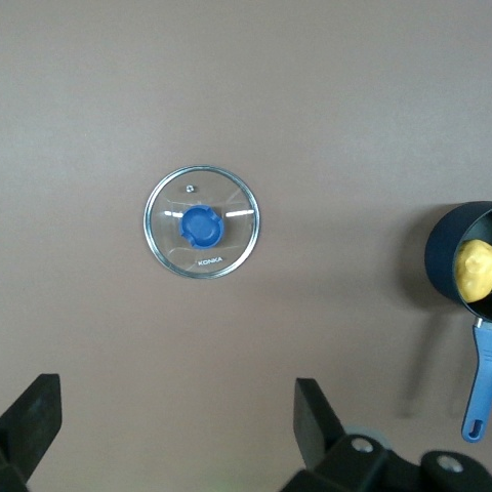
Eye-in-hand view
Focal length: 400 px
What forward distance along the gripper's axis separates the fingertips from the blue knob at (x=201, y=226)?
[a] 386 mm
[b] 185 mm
a
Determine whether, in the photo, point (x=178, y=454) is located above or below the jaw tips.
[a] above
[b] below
b
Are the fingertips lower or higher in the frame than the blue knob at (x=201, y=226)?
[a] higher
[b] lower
b
